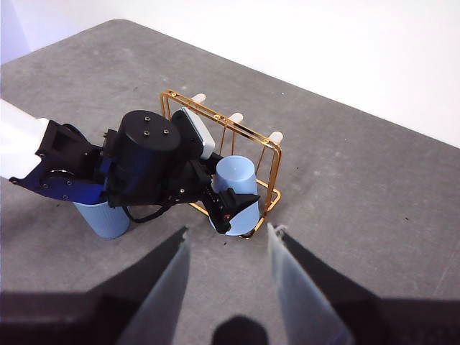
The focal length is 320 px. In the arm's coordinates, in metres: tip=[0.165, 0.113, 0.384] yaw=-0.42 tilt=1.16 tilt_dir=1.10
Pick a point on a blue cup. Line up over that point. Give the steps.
Blue cup: at (235, 172)
Where the gripper would land: below the image
Offset right in the image ~ 0.022 m
Offset up in the image ~ 0.236 m
Image right, in the arm's axes = (cos(yaw), sin(yaw)) = (cos(-0.42), sin(-0.42)) = (0.913, -0.408)
Image up, in the arm's axes = (-sin(yaw), cos(yaw)) = (0.408, 0.913)
Move = offset right * image right + offset up * image up = 0.022 * (0.913, -0.408) + 0.236 * (0.408, 0.913) = (0.116, 0.206) m
New position = tip + move = (0.165, 0.113) + (0.116, 0.206) = (0.281, 0.319) m
Distance to move = sqrt(0.116**2 + 0.206**2) = 0.236 m
Lined up before moving (within 0.02 m)? 0.236 >= 0.02, so no
